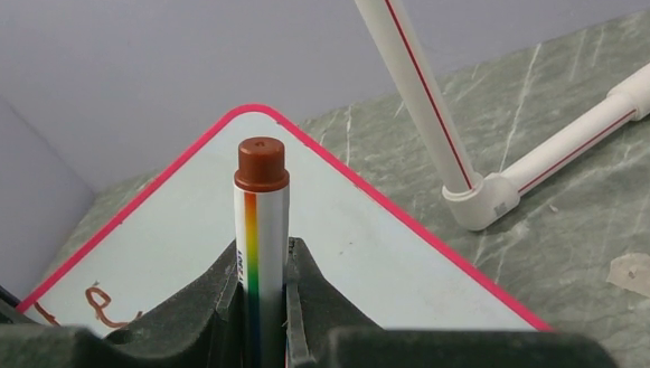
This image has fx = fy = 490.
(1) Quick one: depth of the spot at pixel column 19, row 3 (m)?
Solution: 0.672 m
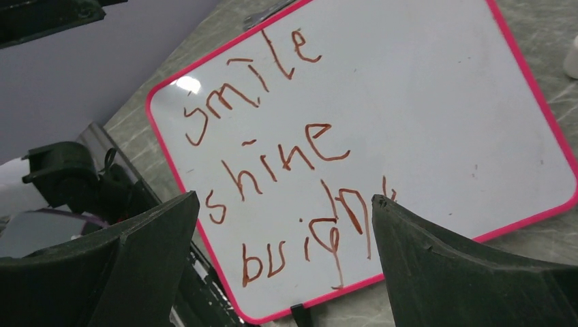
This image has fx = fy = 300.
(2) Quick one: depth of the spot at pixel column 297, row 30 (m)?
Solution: 0.290 m
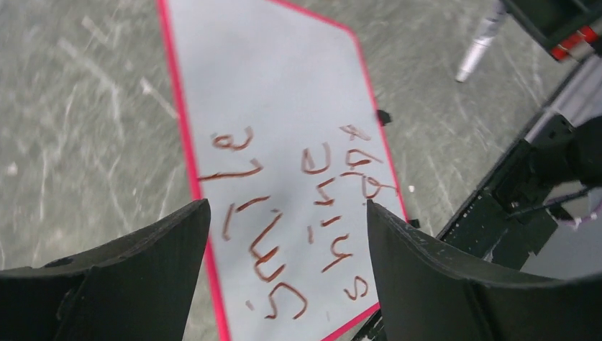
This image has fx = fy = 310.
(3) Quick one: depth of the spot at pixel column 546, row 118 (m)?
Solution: 0.513 m
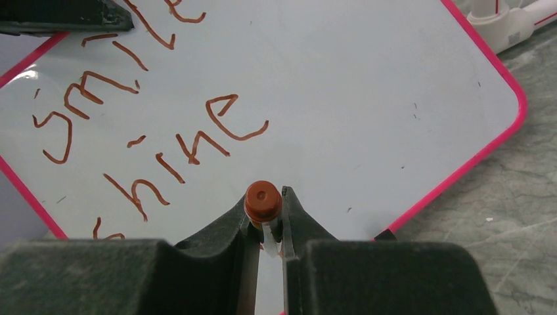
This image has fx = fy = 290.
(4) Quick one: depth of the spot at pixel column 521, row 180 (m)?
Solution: 0.214 m
